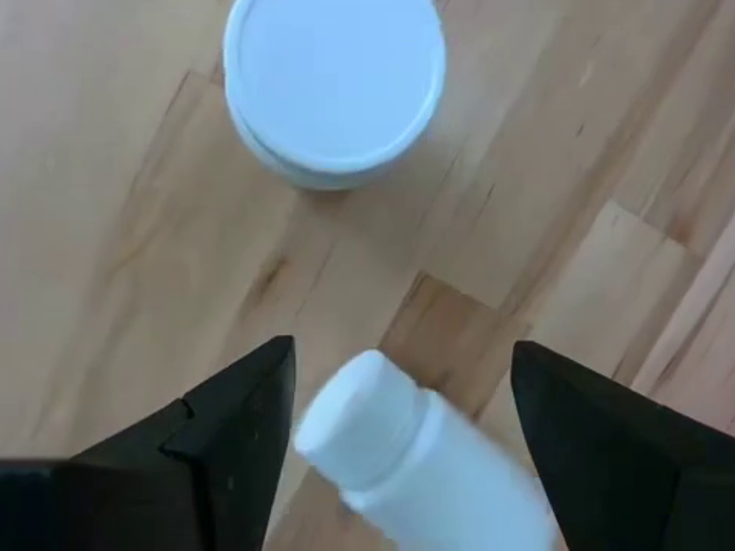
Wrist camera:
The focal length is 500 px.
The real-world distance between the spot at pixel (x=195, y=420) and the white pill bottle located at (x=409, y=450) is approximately 74 millimeters.
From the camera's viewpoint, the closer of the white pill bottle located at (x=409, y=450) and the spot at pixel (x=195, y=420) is the spot at pixel (x=195, y=420).
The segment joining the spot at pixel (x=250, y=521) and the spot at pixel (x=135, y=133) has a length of 112 millimeters.
